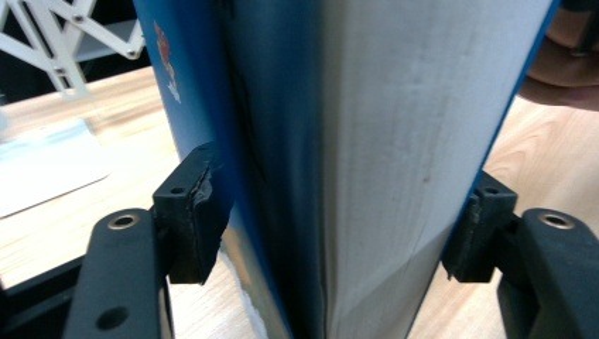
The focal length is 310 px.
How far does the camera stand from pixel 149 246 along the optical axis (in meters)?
0.064

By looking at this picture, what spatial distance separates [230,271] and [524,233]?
0.568ft

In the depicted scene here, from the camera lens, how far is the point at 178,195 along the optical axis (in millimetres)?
74

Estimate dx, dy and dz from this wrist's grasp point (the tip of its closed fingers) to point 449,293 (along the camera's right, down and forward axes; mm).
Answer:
(82, 74, 75)

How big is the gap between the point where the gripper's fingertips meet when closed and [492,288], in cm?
15.2

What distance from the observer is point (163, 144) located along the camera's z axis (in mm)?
317

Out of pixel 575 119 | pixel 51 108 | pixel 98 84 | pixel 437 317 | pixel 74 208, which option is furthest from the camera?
pixel 98 84

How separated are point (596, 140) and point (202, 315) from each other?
39.8 centimetres

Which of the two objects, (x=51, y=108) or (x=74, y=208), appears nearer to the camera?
(x=74, y=208)

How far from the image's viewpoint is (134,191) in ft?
0.862

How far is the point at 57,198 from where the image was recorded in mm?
258

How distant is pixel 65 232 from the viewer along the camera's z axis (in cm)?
23.0

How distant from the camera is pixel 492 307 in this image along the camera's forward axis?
179mm

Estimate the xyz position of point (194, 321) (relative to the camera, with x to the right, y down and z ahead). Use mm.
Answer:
(-62, 89, 179)

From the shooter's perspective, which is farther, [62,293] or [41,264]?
[41,264]

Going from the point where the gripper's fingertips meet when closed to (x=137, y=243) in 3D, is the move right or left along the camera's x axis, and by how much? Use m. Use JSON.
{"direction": "left", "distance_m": 0.044}

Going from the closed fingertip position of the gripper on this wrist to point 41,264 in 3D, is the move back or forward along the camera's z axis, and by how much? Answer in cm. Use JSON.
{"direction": "forward", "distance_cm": 9.7}

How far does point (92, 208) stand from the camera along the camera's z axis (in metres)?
0.248

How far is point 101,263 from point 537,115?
0.435m

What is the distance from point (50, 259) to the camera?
0.212m

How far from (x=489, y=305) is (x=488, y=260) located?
13.3 cm

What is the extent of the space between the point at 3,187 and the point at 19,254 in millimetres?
92

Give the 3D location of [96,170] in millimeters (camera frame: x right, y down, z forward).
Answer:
(-189, 0, 284)

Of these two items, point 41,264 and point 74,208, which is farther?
point 74,208

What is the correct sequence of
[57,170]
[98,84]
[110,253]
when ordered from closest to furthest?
1. [110,253]
2. [57,170]
3. [98,84]

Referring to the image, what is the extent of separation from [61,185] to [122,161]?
0.170 ft

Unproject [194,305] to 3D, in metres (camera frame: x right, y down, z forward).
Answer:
(-0.064, 0.083, 0.185)
